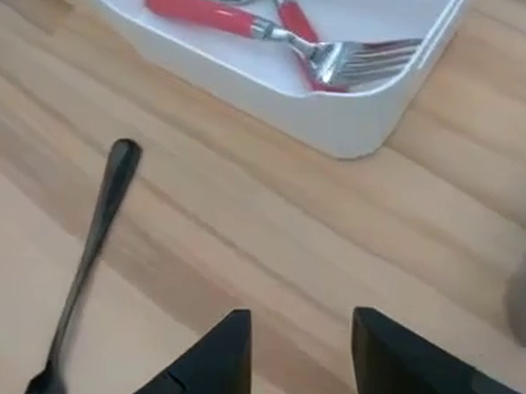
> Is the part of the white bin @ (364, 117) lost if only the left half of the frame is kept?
Yes.
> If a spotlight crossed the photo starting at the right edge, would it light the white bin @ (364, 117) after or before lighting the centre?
Before.
